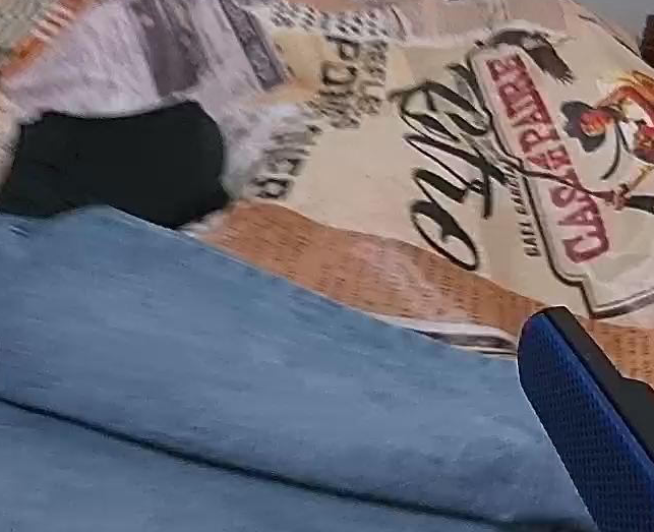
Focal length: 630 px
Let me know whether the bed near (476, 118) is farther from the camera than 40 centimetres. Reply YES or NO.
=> YES
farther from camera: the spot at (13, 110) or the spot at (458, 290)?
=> spot at (13, 110)
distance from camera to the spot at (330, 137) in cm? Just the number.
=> 49.8
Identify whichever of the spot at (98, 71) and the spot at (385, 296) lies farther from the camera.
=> spot at (98, 71)
